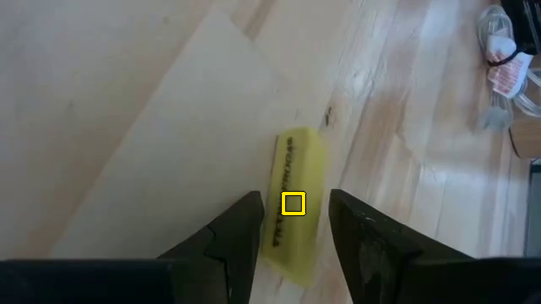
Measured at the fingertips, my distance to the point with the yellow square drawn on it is 0.2 inches.
